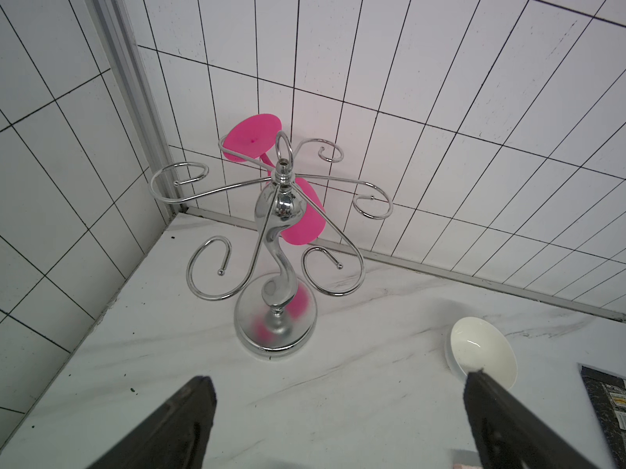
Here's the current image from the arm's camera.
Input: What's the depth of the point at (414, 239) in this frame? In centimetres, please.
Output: about 57.8 cm
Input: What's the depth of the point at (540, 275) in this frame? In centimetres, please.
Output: about 58.1 cm
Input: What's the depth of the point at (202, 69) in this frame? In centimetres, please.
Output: about 41.7 cm
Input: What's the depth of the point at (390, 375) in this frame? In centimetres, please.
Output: about 45.0 cm
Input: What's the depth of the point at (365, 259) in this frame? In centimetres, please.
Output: about 59.5 cm
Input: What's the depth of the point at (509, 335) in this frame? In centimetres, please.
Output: about 52.4 cm
